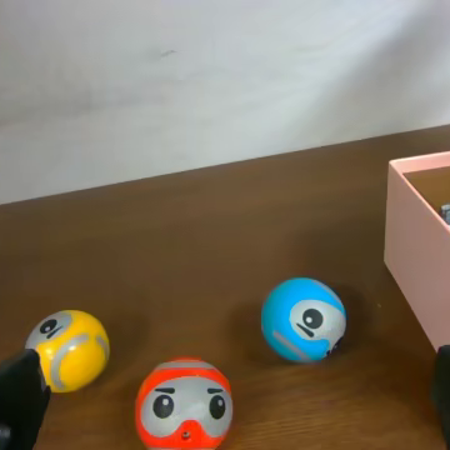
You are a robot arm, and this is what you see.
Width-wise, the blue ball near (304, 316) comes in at 55 mm.
